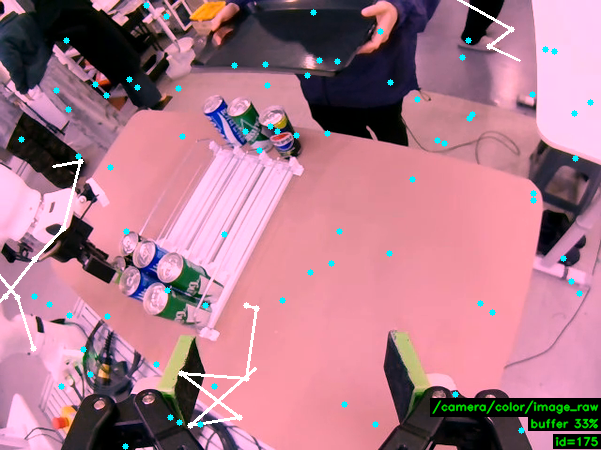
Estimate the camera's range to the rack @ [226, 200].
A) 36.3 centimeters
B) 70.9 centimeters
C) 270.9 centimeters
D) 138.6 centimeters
B
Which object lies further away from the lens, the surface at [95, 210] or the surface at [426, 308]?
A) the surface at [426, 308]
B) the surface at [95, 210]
B
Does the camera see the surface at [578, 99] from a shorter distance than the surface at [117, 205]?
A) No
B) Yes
B
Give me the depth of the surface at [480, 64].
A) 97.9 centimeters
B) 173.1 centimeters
B
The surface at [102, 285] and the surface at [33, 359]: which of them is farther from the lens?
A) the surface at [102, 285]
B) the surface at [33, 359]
B
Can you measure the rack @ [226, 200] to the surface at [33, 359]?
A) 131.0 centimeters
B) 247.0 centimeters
B
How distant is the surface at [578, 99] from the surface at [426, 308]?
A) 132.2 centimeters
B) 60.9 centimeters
B
